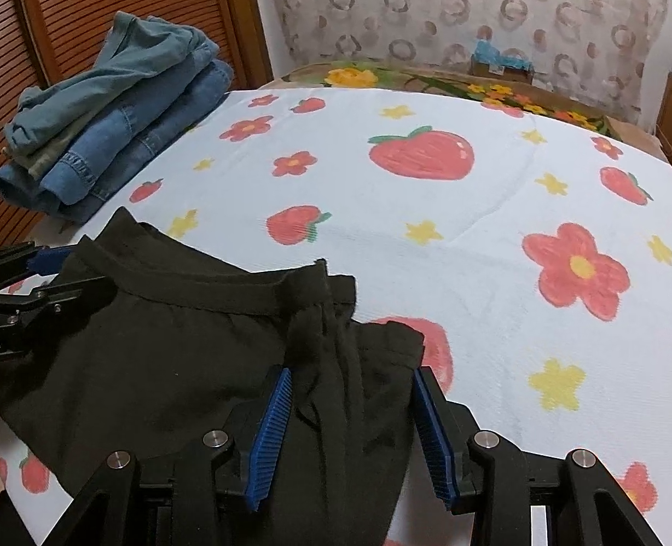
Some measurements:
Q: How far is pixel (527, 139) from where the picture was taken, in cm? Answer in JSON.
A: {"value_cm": 24.1}
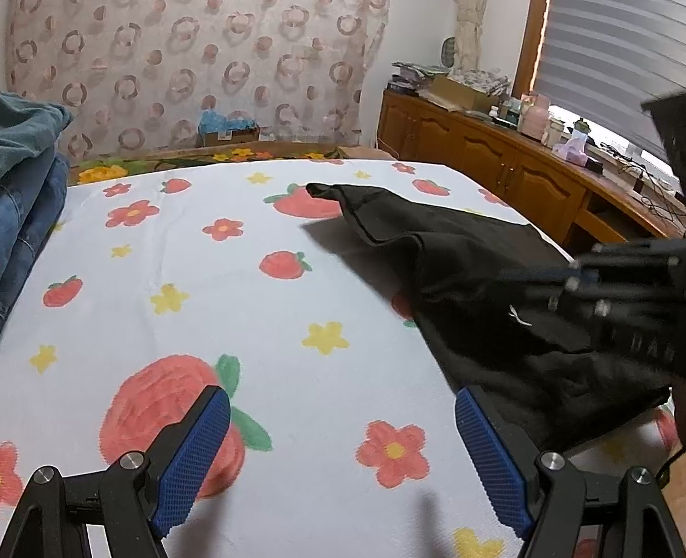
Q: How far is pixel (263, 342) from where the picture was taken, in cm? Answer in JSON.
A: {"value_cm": 16.7}
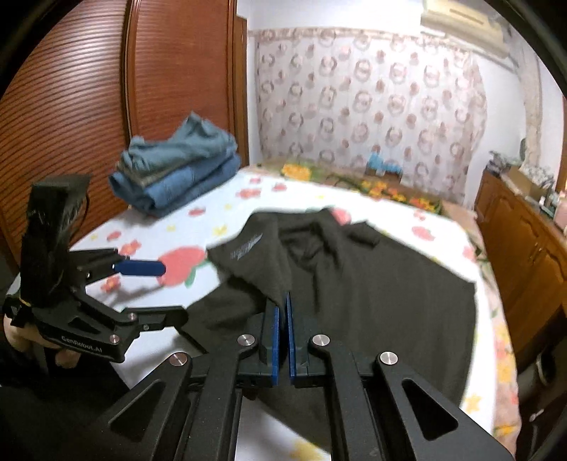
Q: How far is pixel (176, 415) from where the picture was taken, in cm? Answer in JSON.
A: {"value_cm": 4.7}
